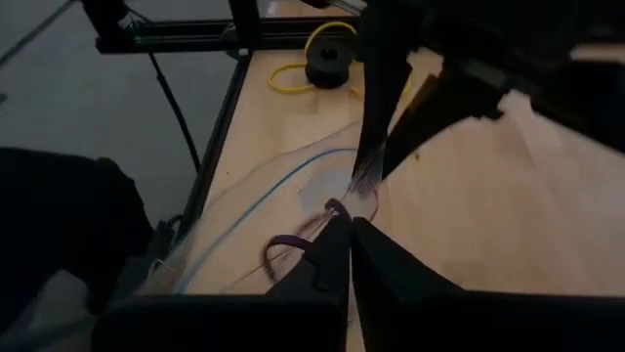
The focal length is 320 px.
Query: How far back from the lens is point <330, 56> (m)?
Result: The camera is 0.463 m from point <330, 56>.
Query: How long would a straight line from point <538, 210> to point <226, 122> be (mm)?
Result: About 388 mm, straight-line.
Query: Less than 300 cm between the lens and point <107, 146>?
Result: yes
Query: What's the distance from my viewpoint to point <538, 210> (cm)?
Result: Around 32.7 cm.
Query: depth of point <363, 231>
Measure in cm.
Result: 8.9 cm, roughly.
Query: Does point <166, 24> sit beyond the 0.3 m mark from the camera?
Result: yes
